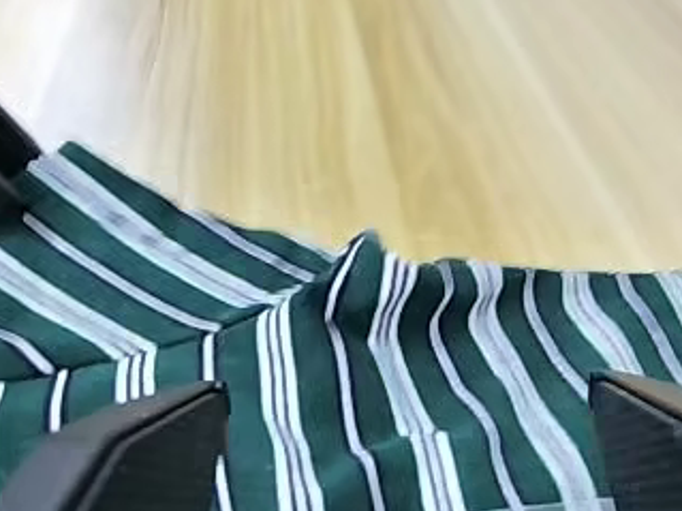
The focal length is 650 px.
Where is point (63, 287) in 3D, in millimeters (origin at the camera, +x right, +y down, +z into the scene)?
(-80, 10, 204)

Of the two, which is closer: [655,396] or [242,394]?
[655,396]

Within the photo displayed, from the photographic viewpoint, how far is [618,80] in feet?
1.04

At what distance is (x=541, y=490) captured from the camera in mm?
156

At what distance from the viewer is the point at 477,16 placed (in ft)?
1.17

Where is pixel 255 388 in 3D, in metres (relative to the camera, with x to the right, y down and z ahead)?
(-0.022, 0.036, 0.175)

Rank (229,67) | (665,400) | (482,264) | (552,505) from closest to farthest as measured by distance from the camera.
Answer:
(665,400) < (552,505) < (482,264) < (229,67)

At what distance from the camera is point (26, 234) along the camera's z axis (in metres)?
0.22

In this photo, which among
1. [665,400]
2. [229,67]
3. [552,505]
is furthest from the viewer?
[229,67]

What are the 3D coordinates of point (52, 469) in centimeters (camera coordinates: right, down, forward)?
(-2.9, 2.2, 7.0)

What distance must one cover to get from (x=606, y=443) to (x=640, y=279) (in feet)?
0.46

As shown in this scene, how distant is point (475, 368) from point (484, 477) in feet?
0.12

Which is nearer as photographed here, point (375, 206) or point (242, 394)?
point (242, 394)

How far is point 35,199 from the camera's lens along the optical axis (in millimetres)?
226

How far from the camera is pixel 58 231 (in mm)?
218

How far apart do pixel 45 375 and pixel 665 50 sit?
1.090ft

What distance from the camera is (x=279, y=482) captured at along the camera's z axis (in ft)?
0.52

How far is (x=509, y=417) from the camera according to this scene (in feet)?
0.57

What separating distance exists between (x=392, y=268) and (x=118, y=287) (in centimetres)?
8.1

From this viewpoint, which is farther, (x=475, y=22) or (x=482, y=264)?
(x=475, y=22)

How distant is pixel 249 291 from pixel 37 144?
0.322 ft

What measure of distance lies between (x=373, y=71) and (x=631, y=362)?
0.18 m

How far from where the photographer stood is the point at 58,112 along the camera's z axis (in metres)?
0.28
